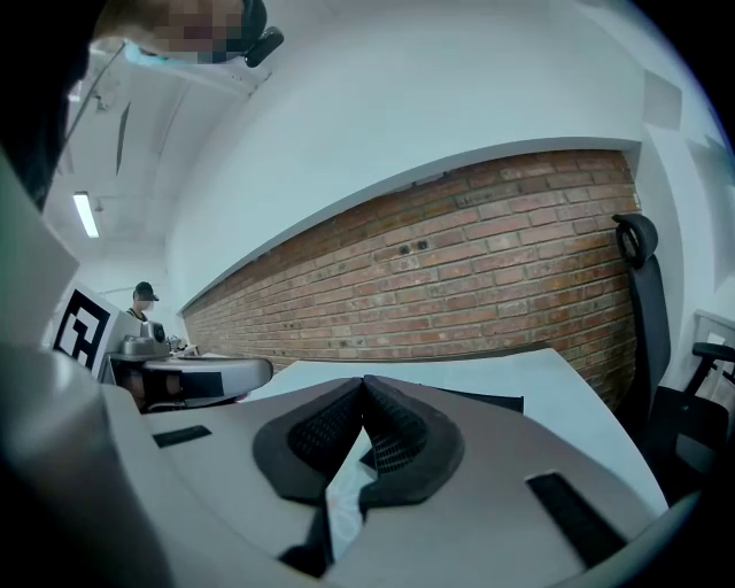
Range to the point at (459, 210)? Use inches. 20.8 in
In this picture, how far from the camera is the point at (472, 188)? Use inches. 19.5 in
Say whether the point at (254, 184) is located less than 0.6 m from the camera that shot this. Nope
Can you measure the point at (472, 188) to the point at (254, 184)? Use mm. 1017 mm
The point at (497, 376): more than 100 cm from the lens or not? Nope
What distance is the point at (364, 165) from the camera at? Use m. 0.503 m
